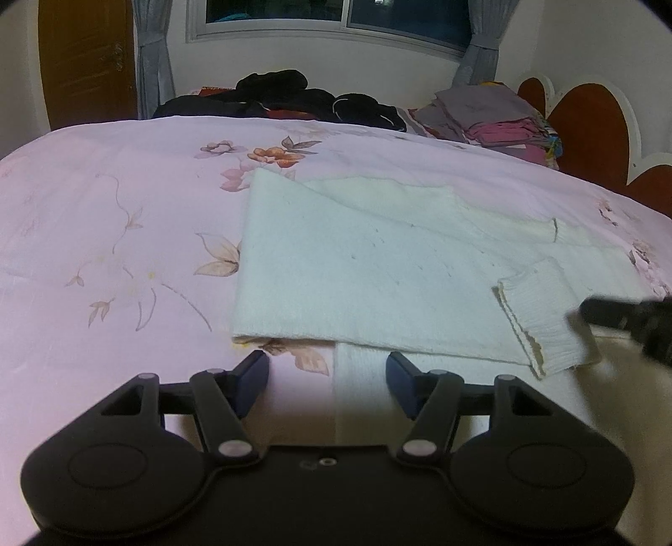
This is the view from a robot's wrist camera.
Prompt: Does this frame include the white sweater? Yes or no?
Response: Yes

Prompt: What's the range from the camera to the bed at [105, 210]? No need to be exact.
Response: 0.22 meters

